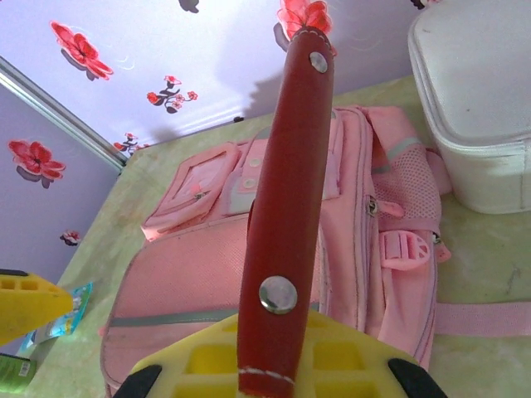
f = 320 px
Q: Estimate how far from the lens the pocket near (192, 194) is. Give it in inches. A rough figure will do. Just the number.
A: 16
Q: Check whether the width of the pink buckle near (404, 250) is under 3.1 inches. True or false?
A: True
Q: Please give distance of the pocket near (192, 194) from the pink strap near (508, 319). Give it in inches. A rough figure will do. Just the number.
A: 13
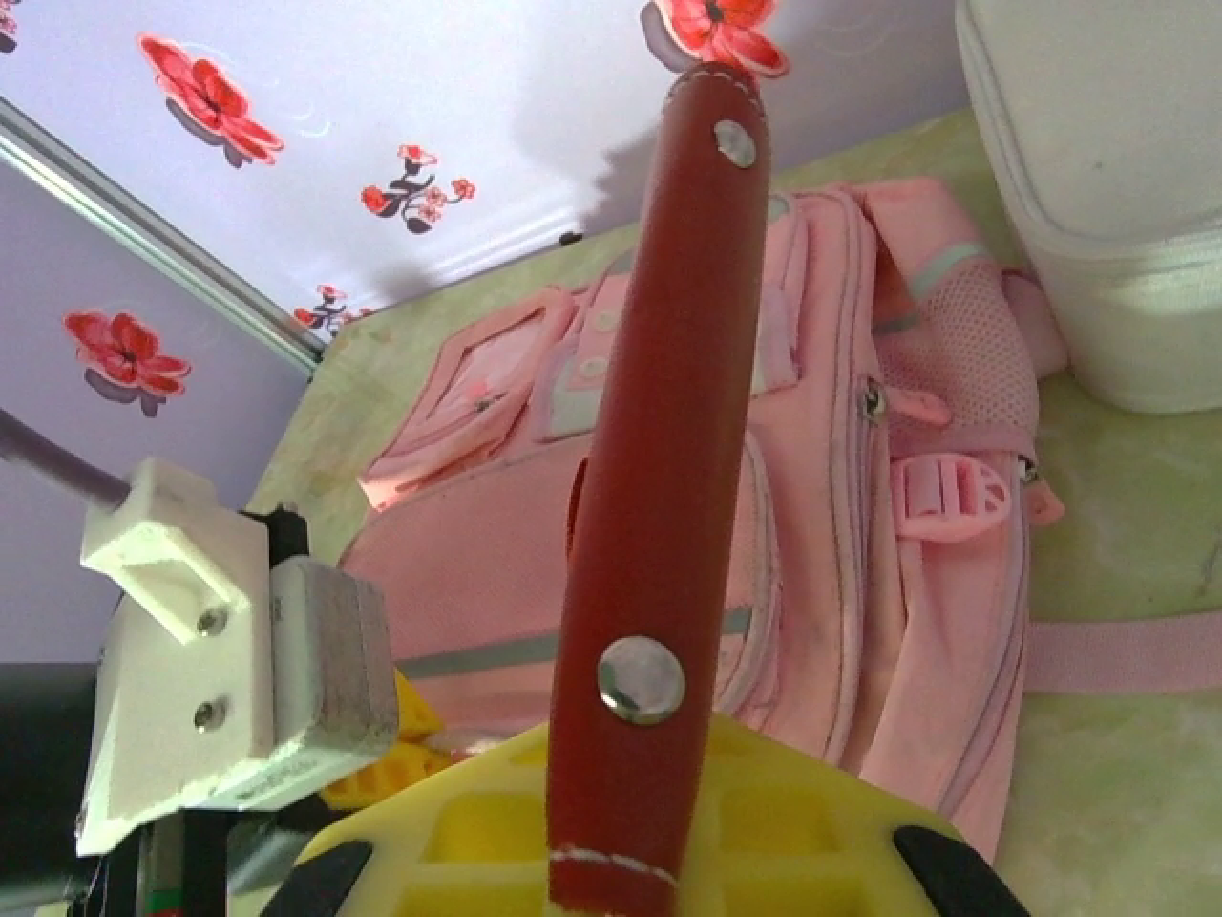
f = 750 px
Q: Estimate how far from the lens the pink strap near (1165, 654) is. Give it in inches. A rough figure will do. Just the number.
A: 10
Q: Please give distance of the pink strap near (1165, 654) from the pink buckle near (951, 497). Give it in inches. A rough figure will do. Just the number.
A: 4
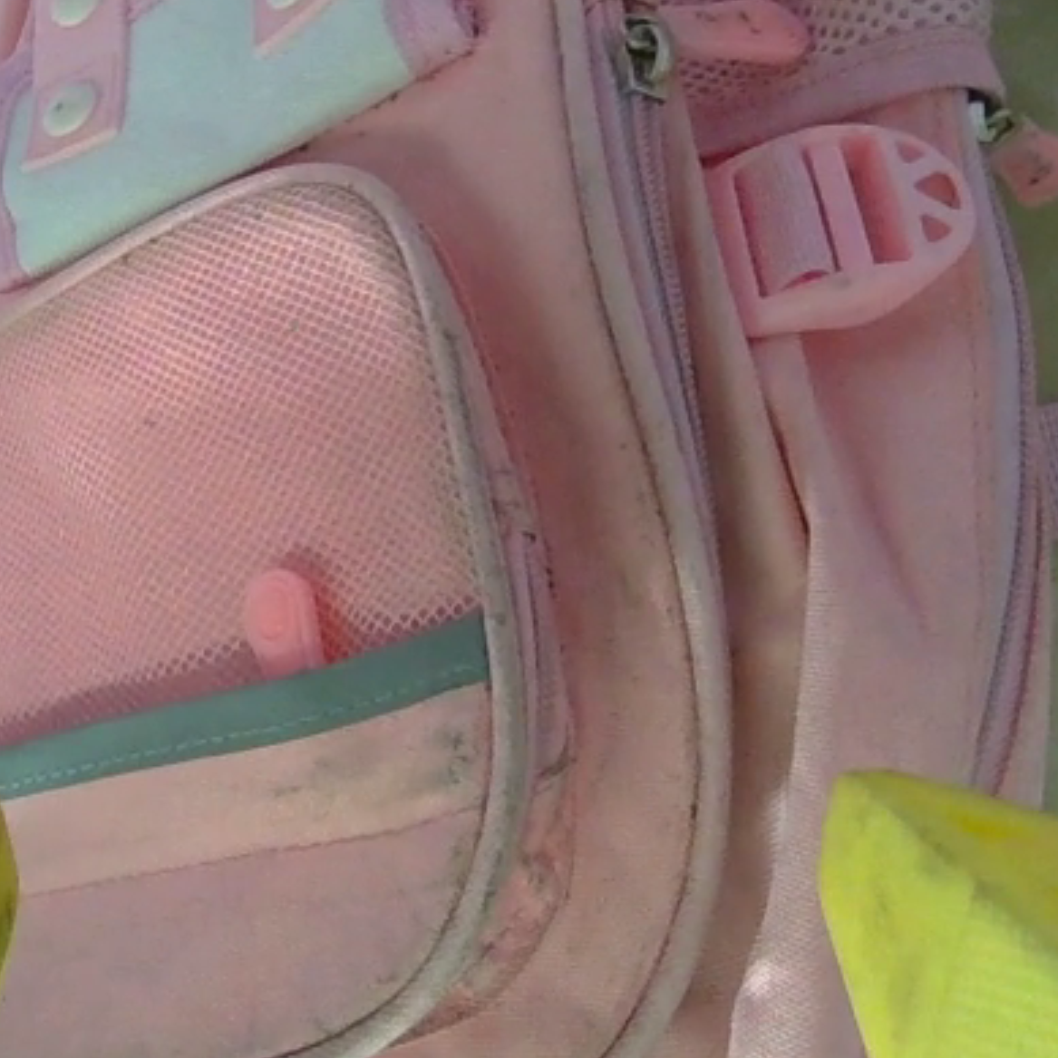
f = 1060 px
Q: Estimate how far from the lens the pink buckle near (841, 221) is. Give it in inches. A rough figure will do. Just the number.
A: 6
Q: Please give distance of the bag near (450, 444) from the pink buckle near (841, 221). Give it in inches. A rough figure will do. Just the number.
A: 3
